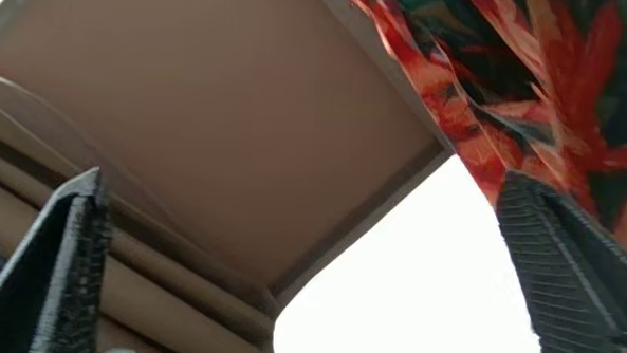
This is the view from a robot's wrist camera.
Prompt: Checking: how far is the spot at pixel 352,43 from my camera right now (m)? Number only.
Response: 1.755

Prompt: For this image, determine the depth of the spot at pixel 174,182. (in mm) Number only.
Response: 1661

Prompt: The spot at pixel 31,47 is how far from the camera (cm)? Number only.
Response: 143.1

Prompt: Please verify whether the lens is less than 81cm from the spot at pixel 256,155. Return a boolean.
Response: False

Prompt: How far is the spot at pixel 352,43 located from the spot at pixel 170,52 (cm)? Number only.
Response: 47.1

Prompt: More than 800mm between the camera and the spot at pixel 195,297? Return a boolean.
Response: True

